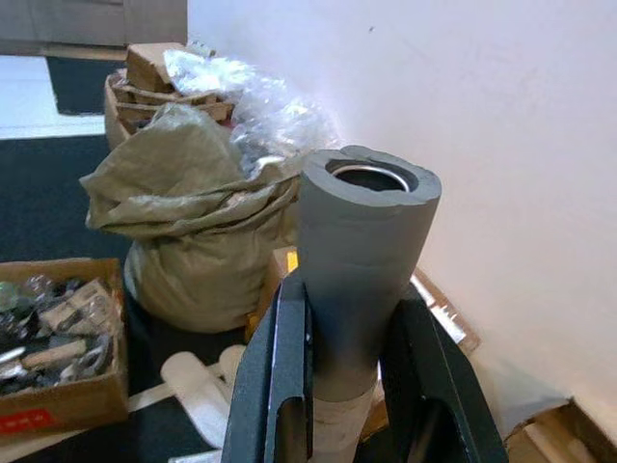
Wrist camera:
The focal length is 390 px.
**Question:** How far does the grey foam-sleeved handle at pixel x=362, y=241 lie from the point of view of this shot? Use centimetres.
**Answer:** 6.9

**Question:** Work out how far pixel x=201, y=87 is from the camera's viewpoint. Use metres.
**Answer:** 1.116

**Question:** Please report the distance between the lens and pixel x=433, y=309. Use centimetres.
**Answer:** 83.5

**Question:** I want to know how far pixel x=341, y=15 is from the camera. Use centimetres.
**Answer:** 93.6

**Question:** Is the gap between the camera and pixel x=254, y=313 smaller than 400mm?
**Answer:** nope

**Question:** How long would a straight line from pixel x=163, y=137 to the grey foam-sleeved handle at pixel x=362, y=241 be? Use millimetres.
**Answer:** 854

